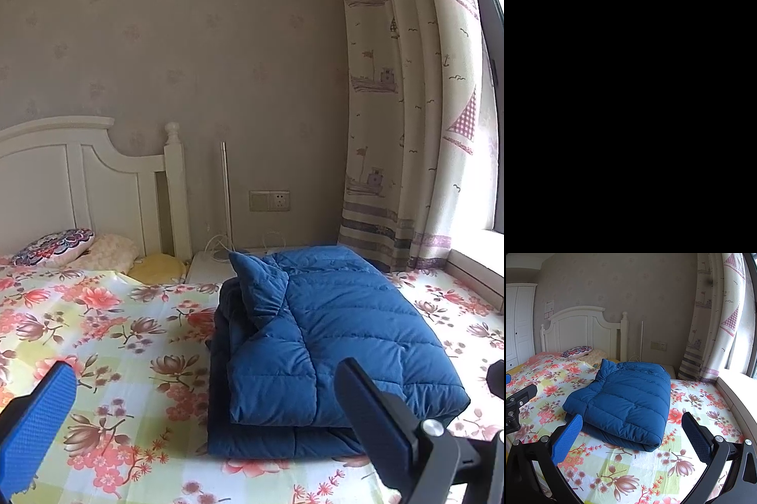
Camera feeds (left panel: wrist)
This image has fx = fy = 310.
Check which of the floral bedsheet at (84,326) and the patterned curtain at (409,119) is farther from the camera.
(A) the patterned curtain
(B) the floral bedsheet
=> (A)
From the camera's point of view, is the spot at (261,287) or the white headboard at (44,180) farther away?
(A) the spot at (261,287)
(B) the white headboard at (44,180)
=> (B)
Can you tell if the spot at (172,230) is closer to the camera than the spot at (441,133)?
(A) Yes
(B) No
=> (B)
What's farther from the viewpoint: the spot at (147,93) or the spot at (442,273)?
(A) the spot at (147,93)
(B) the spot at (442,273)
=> (A)
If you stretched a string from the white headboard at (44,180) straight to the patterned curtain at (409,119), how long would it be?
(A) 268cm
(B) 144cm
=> (B)
